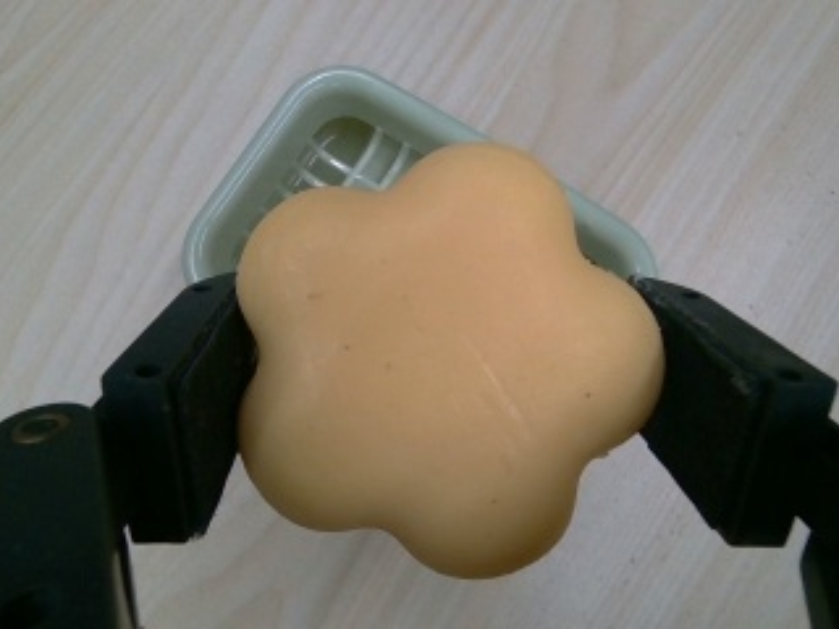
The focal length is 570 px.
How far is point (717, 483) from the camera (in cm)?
7.6
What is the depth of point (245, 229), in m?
0.173
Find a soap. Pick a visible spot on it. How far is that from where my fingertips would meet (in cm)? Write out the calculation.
Where the fingertips would meet: pixel (452, 324), depth ≈ 11.2 cm
Soap: pixel (460, 373), depth ≈ 7.6 cm
Ahead = object depth - fingertip depth = 7.6 - 11.2 = -3.6 cm
Right of the fingertips ≈ -0.2 cm
Down from the fingertips ≈ 0.6 cm
Distance = √(ahead² + right² + down²) = √((-3.6)² + (-0.2)² + 0.6²) = 3.7 cm
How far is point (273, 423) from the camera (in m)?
0.077
